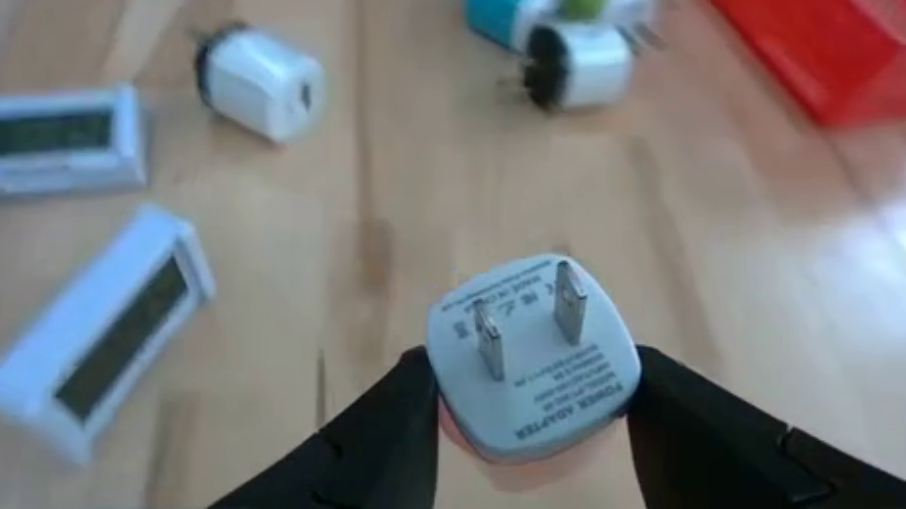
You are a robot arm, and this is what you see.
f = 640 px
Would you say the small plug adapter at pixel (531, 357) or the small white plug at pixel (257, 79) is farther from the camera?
Looks like the small white plug.

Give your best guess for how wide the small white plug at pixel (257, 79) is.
Probably around 0.033 meters.

